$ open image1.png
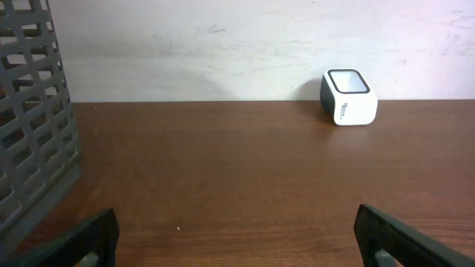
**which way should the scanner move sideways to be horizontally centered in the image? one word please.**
left

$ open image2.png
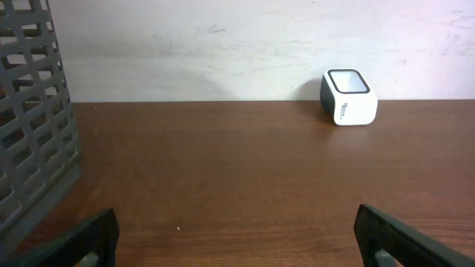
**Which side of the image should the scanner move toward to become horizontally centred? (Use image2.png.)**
left

